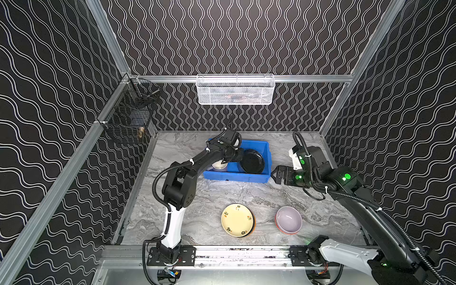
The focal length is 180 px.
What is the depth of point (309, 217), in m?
0.865
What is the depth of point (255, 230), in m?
0.829
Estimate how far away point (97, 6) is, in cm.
70.1
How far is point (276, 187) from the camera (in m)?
0.964
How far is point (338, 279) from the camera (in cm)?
70.0
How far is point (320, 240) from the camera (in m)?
0.669
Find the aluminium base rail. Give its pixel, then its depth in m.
(191, 257), 0.751 m
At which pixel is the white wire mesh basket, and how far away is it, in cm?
(257, 92), 96.3 cm
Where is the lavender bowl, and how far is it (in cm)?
(288, 220), 83.1 cm
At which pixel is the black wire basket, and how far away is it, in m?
(128, 120), 0.952 m
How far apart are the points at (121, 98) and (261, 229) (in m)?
0.903
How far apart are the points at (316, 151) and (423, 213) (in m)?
0.462
